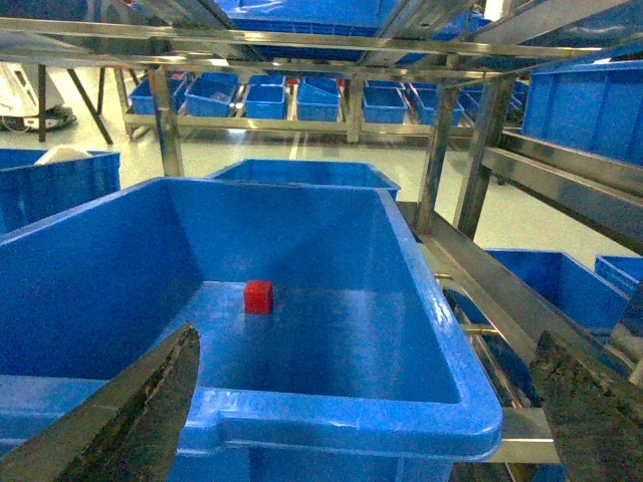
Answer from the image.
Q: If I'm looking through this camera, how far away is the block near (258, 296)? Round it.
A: I'd say 56 cm.
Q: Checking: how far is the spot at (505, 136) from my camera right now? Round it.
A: Close to 92 cm.
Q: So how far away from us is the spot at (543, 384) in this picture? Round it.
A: About 10 cm from the camera.
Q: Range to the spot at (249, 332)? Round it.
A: It's roughly 53 cm from the lens.
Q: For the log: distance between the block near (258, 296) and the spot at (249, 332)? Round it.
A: My estimate is 5 cm.
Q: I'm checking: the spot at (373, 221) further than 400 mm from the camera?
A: yes
